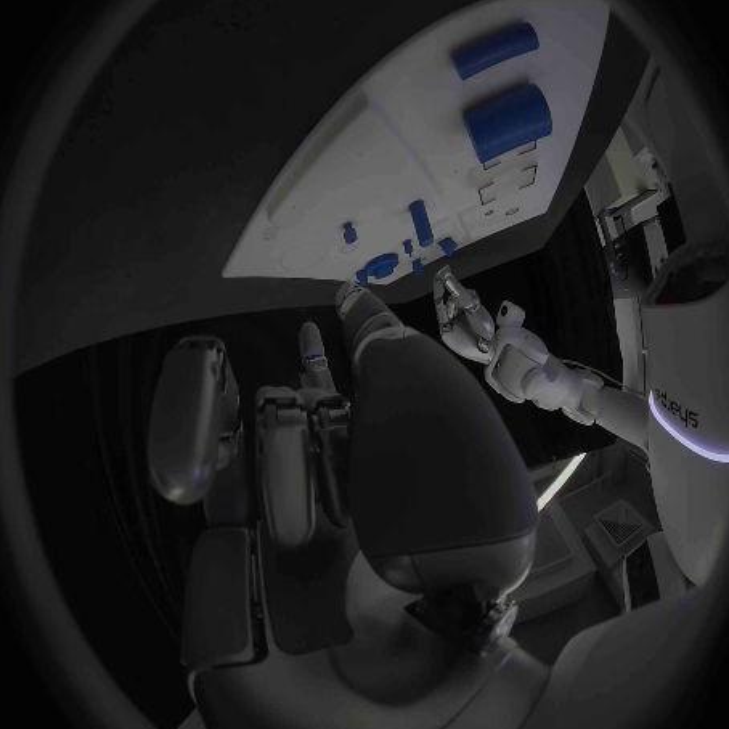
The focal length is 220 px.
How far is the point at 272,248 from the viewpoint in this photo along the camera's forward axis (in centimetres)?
21.6

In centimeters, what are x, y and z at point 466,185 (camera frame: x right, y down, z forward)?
(11.7, -16.6, 20.0)

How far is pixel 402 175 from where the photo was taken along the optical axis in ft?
0.505

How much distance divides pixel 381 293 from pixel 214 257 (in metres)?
0.467

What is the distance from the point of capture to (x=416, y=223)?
19.8 centimetres

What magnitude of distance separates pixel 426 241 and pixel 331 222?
0.311ft

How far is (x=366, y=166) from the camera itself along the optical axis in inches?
5.31

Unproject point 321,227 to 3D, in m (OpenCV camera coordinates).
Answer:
(-0.041, -0.107, 0.191)

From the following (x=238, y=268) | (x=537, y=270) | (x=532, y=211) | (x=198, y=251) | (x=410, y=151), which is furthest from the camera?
(x=537, y=270)

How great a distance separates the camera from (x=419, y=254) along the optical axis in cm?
38.7

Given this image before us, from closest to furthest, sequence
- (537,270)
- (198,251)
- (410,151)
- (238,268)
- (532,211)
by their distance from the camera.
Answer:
1. (410,151)
2. (198,251)
3. (238,268)
4. (532,211)
5. (537,270)

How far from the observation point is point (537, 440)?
1099 millimetres

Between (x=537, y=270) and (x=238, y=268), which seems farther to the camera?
(x=537, y=270)

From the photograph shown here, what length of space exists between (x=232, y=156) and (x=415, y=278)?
53.3cm

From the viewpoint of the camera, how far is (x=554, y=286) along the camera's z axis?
3.289 ft

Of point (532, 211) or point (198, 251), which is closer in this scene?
point (198, 251)

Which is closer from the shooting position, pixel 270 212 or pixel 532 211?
pixel 270 212

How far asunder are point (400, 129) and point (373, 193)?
0.172ft

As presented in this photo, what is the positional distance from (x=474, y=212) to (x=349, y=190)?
20.4 centimetres

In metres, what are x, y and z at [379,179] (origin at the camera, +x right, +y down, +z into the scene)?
(0.012, -0.122, 0.152)

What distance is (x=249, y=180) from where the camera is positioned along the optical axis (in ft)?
0.431

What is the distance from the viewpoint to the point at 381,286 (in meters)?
0.546

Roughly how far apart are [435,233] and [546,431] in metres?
1.387
